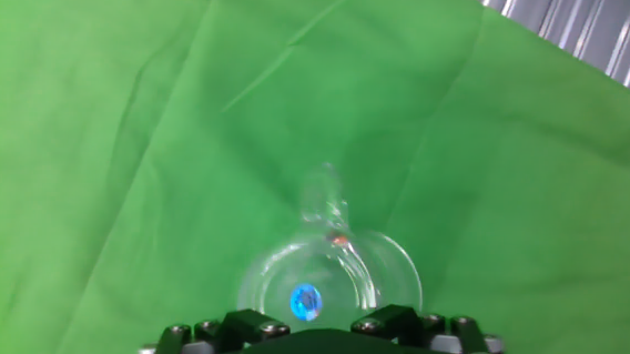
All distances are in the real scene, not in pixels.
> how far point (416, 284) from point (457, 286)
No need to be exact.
4 cm
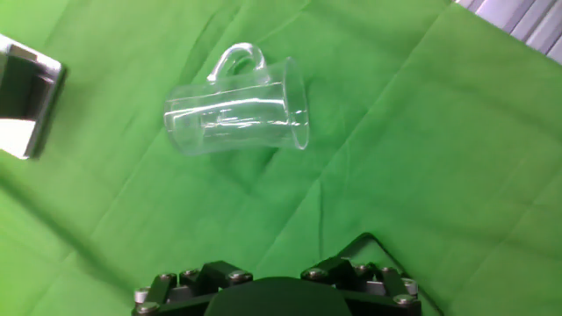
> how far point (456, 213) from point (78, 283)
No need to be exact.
47 cm
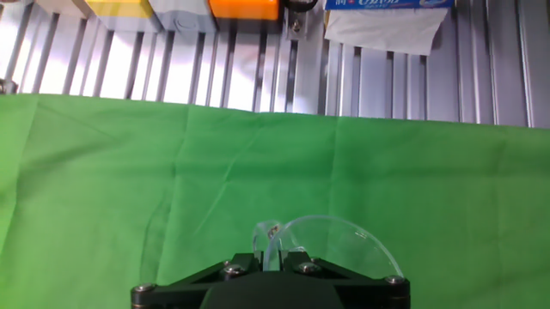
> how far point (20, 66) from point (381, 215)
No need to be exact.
47 cm
